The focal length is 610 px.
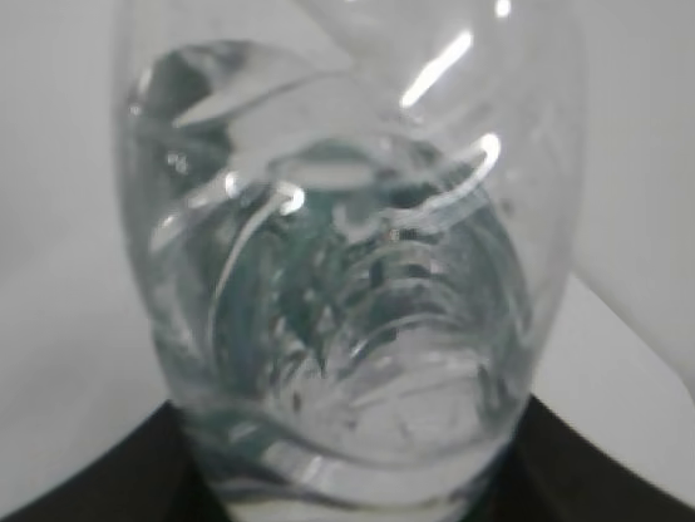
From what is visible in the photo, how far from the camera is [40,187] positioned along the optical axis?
26.6 cm

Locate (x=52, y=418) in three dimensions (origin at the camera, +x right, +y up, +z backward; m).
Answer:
(-0.102, -0.054, -0.218)

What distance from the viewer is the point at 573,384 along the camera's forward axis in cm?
42.2

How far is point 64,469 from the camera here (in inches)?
8.32

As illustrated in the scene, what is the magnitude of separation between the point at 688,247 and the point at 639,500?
460mm

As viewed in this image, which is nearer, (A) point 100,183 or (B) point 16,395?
(B) point 16,395

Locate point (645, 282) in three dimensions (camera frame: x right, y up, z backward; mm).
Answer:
(240, -17, -498)

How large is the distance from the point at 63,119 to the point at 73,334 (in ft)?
0.372

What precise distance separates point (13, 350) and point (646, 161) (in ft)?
1.376

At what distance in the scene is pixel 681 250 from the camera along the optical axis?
0.472 m

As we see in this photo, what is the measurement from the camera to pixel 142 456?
8.0 centimetres

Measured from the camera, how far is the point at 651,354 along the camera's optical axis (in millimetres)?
514

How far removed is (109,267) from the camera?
0.264 m

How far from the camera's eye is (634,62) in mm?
418

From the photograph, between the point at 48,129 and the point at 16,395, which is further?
the point at 48,129

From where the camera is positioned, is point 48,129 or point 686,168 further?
point 686,168

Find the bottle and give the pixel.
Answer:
(349,271)
